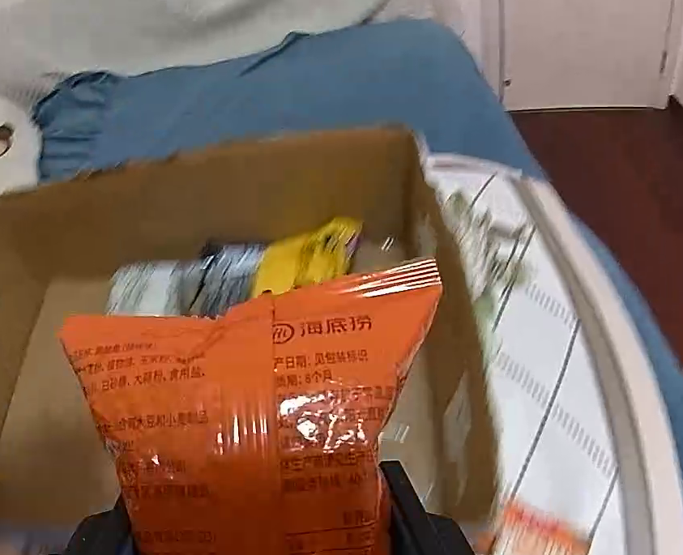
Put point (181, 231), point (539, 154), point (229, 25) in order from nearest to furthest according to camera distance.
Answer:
point (181, 231)
point (229, 25)
point (539, 154)

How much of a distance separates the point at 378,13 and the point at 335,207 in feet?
4.311

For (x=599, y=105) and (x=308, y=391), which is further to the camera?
(x=599, y=105)

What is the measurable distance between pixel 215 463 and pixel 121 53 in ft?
5.456

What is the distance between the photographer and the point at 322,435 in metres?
0.083

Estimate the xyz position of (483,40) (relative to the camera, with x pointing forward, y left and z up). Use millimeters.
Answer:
(1630, -536, 869)

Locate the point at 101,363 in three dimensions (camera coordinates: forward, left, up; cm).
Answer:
(8.7, 4.6, -1.6)

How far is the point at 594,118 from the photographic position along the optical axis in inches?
71.77

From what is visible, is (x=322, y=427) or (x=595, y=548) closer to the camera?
(x=322, y=427)

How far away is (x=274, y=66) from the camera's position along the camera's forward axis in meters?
1.333

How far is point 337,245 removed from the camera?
347 mm

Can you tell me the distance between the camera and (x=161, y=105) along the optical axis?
129.9cm

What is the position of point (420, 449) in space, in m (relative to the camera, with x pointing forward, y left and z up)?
(0.284, -0.049, -0.101)

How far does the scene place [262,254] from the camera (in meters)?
0.350

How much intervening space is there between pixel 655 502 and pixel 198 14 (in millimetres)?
1582

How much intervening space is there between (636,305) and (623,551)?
18.4cm

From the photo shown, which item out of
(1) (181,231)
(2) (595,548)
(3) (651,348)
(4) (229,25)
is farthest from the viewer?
(4) (229,25)

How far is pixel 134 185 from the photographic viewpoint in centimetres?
33.3

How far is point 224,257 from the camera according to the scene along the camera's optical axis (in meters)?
0.358

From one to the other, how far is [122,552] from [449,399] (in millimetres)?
218

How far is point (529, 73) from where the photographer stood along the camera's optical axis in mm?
1742

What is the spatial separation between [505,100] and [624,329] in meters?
1.760

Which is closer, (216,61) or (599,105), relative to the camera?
(216,61)
